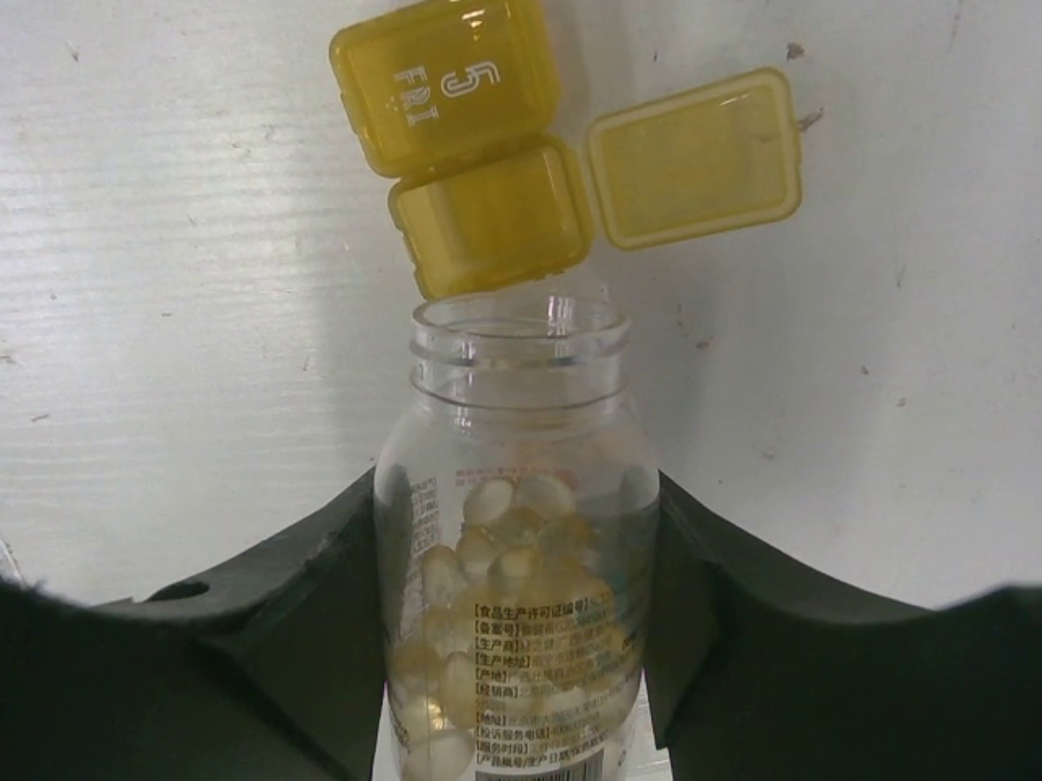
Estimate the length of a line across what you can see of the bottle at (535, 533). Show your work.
Real size ~ 4.8 cm
Edge pixels: (376, 533), (653, 533)
Size in the image = 653 - 376 = 277 px
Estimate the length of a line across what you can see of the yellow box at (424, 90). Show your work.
Real size ~ 4.2 cm
Edge pixels: (348, 116), (549, 49)
Size in the image = sqrt((549 - 348)**2 + (116 - 49)**2) = 212 px
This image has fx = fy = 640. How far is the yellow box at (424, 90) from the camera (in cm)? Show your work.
Depth = focal length * real size / size in the image = 640 * 4.2 / 212 = 12.7 cm
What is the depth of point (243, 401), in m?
0.17
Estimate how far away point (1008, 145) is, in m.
0.15
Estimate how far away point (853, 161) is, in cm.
15.3
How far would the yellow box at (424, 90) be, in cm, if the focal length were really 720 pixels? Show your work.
Depth = focal length * real size / size in the image = 720 * 4.2 / 212 = 14.3 cm
